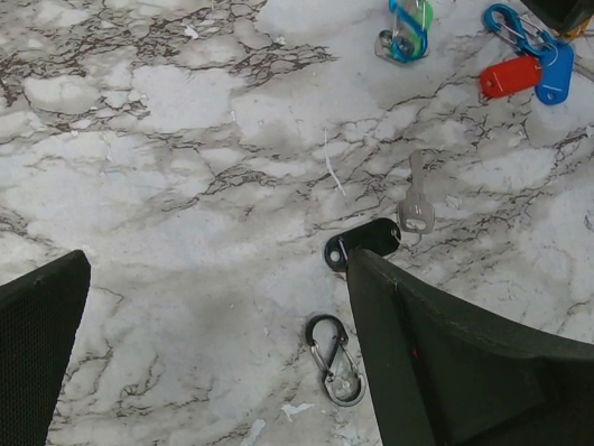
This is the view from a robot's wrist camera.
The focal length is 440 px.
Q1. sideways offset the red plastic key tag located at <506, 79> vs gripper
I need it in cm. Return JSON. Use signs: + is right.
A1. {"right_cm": 18.6}

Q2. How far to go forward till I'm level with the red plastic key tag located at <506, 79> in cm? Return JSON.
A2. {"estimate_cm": 16.8}

